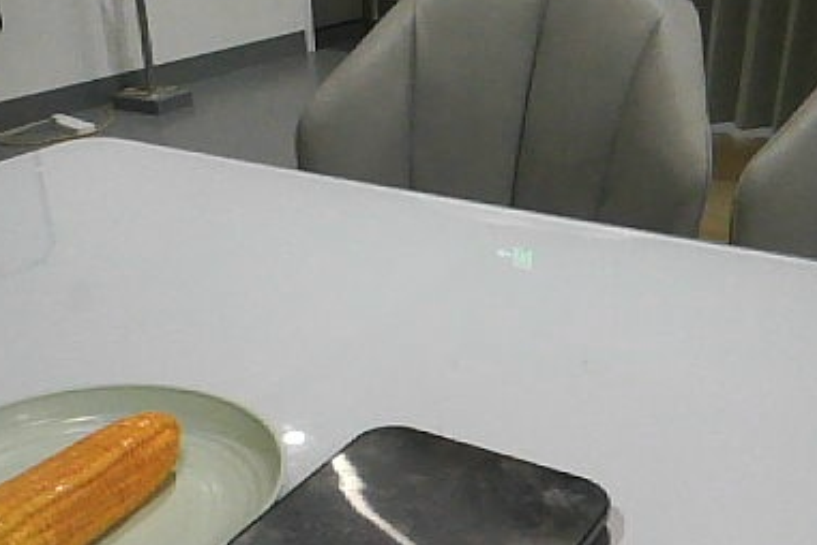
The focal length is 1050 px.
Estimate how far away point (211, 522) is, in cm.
52.1
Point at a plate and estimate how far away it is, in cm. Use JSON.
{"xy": [228, 473], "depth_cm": 55.7}
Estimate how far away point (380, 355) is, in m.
0.707
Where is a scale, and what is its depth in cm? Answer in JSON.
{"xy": [419, 531], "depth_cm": 46.5}
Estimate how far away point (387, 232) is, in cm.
91.2
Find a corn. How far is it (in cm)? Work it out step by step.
Pixel: (33, 522)
Edge pixels: (45, 460), (95, 540)
Size in pixels = √((95 - 45)² + (540 - 460)²) = 94 px
Actual size ≈ 4.4 cm
Distance = focal length × actual size / size in pixels = 1050 × 4.4 / 94 = 49.1 cm
